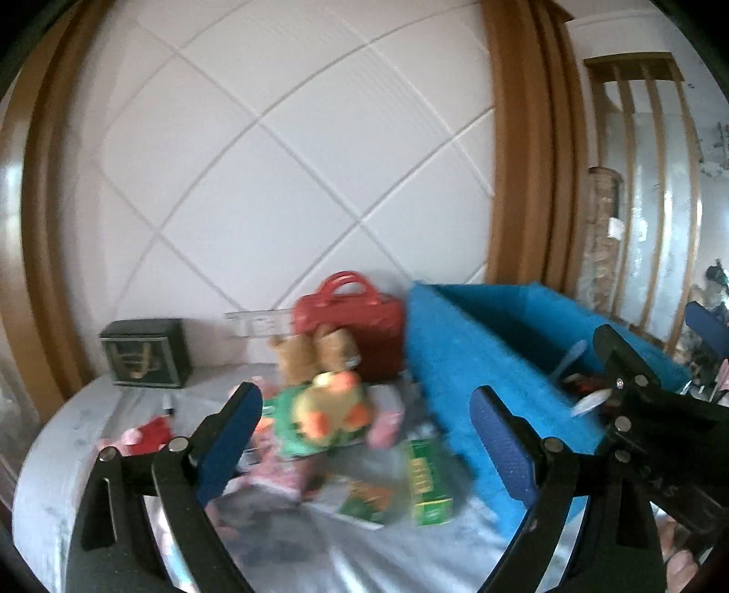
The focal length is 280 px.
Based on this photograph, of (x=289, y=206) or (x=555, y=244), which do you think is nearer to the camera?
(x=289, y=206)

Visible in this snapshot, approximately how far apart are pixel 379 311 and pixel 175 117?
0.80 meters

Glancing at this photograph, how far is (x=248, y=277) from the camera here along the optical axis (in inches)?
28.86

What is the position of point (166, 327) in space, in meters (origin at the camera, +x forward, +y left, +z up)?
(0.634, 0.539, -0.054)

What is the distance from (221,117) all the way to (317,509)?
0.92 metres

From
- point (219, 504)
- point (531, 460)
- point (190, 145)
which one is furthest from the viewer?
point (190, 145)

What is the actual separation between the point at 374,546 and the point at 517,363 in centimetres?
34.8

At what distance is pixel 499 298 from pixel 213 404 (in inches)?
31.77

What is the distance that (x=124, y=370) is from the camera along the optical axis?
1.914 ft

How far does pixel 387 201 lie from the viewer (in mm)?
765

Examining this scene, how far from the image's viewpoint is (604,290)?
95.8 cm

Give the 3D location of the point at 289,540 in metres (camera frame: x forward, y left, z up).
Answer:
(0.319, 0.116, -0.367)

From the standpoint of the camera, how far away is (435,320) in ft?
1.70

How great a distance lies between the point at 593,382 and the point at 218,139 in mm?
1008

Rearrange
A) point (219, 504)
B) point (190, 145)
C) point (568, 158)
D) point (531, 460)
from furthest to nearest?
1. point (568, 158)
2. point (190, 145)
3. point (219, 504)
4. point (531, 460)

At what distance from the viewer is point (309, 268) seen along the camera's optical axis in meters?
0.77

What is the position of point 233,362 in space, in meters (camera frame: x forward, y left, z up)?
(0.798, 0.403, -0.172)

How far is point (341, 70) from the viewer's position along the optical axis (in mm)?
589

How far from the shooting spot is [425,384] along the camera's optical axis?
1.892ft

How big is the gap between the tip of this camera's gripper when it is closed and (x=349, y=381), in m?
0.34

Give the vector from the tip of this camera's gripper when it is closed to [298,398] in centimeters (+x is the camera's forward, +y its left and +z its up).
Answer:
(29.1, 10.1, -10.9)

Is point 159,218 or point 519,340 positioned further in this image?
point 519,340

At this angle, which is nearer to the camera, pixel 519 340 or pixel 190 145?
pixel 190 145

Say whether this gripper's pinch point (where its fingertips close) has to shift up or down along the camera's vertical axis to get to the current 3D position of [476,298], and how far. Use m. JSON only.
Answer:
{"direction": "up", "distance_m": 0.058}

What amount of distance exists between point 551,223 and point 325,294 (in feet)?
2.71

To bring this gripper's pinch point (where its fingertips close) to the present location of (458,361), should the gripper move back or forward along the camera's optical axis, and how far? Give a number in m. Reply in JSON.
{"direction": "forward", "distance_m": 0.305}

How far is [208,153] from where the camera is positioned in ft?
1.92
